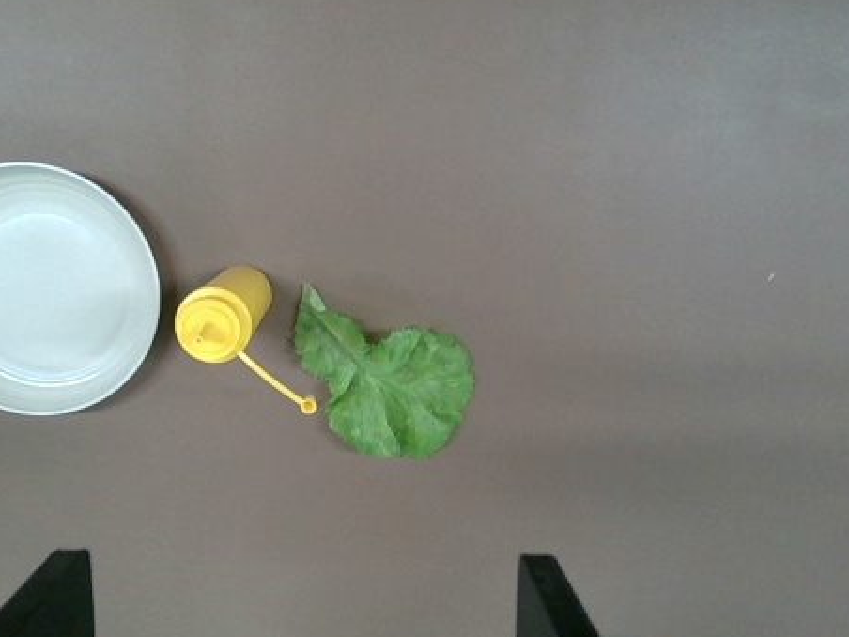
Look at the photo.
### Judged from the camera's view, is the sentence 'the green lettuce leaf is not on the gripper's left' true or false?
True

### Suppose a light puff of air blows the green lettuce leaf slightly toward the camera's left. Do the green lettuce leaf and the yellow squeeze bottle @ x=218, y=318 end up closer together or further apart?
Closer together

